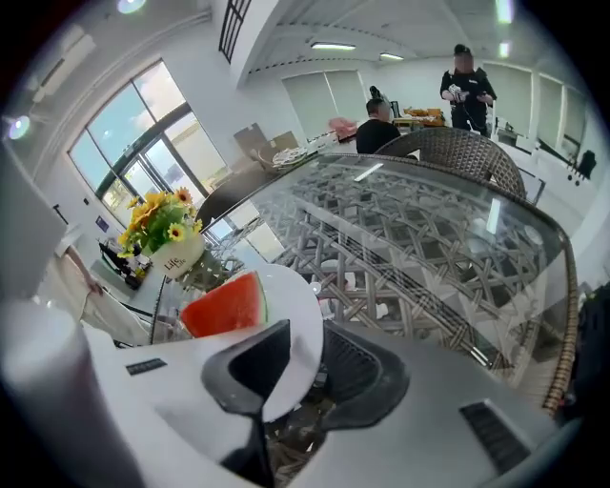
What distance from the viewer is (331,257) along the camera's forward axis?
0.164 metres

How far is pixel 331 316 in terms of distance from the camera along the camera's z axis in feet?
0.398

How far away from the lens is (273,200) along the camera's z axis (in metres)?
0.325

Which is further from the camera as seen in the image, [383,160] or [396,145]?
[396,145]

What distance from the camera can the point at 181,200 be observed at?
0.189m

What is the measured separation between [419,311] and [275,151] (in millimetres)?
3976

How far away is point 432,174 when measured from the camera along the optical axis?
0.177 metres

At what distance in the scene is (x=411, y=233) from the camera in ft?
0.461

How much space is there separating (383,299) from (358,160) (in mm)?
320

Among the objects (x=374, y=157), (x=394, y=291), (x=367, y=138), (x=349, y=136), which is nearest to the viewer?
(x=394, y=291)

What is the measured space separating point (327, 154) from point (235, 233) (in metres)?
0.354

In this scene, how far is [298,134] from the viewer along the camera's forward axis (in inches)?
130.44

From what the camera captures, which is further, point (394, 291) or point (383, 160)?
point (383, 160)

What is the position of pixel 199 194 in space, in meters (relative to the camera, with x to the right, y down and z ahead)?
(-2.699, -1.360, 3.090)

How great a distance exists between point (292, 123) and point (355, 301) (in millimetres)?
4454

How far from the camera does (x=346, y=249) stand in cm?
16.3

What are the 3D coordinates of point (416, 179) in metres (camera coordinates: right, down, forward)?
(0.178, -0.111, 0.187)
